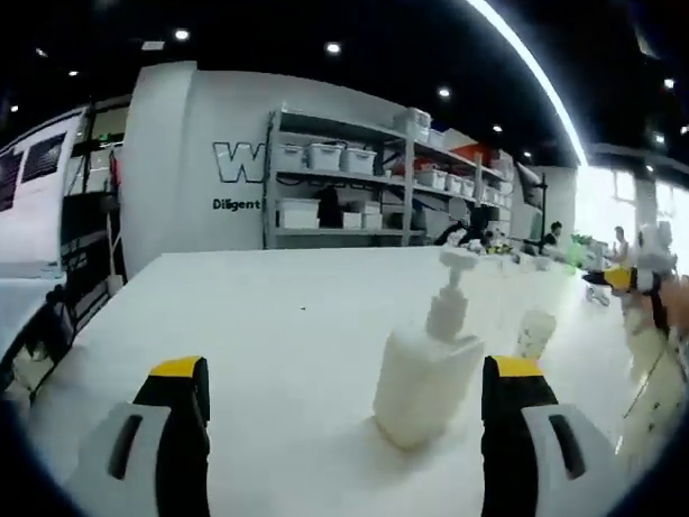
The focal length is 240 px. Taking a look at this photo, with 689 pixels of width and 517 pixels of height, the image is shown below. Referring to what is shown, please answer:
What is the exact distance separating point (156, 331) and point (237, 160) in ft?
8.070

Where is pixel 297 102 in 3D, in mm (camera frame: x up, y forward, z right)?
(1943, 2455, -586)

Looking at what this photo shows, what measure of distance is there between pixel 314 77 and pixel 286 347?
3.226 meters

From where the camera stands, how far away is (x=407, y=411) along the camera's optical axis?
0.175 meters

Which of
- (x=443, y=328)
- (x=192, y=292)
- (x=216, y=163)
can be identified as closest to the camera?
(x=443, y=328)

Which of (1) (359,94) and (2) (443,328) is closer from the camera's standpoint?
(2) (443,328)

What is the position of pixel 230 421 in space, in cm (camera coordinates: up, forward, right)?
(-18.1, 19.5, -12.7)

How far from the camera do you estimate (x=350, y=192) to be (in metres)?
2.518

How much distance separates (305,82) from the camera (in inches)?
94.78

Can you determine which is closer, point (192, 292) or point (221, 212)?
point (192, 292)

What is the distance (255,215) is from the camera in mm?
2515

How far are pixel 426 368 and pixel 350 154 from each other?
2.113 meters

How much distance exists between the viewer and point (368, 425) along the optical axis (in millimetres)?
222

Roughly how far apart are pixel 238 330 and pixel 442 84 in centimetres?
375.0

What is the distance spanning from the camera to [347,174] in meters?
2.002

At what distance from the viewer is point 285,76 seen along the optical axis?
89.06 inches

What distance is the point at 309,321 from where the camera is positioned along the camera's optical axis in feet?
1.590
